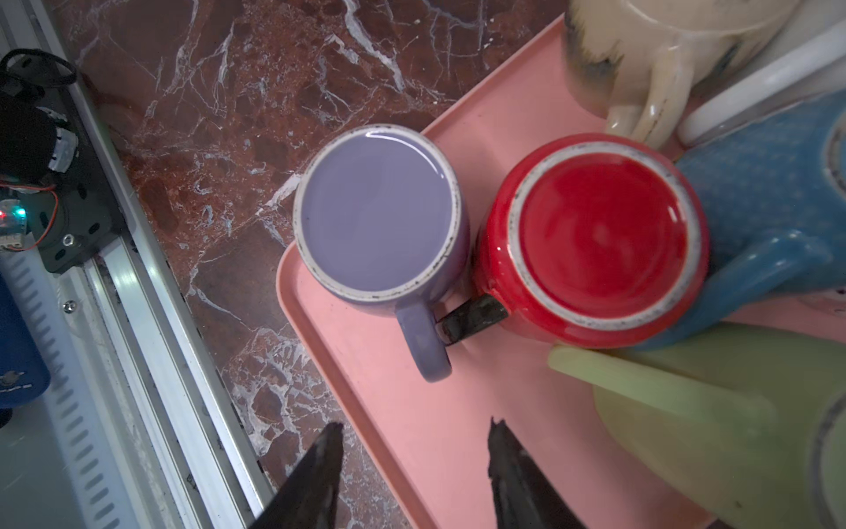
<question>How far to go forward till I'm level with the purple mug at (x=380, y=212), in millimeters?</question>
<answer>About 65 mm.</answer>
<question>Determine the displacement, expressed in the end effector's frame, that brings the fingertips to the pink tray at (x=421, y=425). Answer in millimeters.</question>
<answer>Right 8 mm; down 87 mm; forward 69 mm.</answer>
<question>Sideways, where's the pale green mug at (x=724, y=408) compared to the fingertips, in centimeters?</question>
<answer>Right 10.7 cm.</answer>
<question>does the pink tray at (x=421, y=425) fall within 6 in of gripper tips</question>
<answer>Yes.</answer>
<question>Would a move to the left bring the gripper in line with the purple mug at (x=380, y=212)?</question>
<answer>Yes.</answer>
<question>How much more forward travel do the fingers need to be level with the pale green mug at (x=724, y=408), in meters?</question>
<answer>About 0.007 m.</answer>
